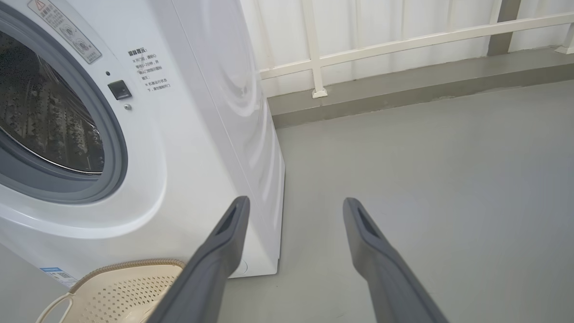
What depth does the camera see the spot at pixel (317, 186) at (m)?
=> About 0.736 metres from the camera.
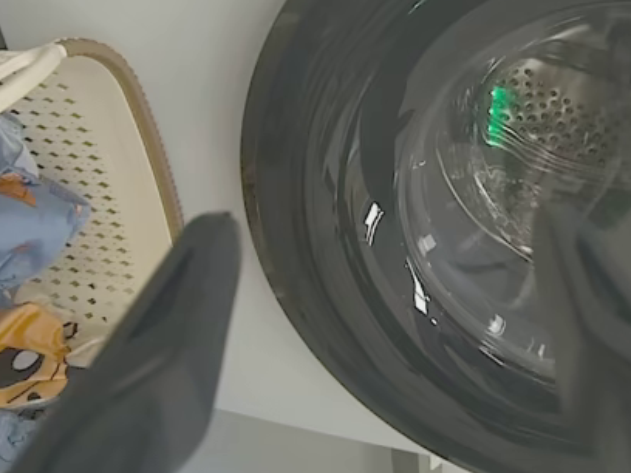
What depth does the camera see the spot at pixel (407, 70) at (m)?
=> About 0.431 metres from the camera.
